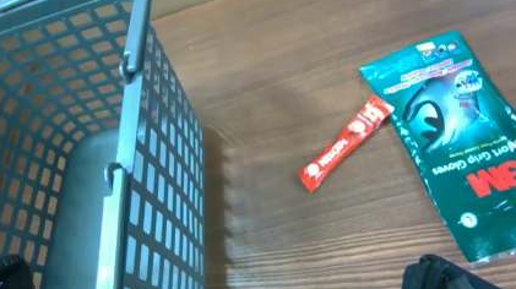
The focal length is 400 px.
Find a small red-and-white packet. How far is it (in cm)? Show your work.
Location: (362, 126)
Endpoints: (303, 182), (384, 102)
Apparent size = √((384 - 303)² + (182 - 102)²) = 114 px
Actual size ≈ 15.2 cm
Depth = focal length · actual size / apparent size = 400 · 15.2 / 114 = 53.3 cm
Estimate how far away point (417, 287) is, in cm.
9.5
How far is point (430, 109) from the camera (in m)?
0.50
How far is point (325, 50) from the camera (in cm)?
62.0
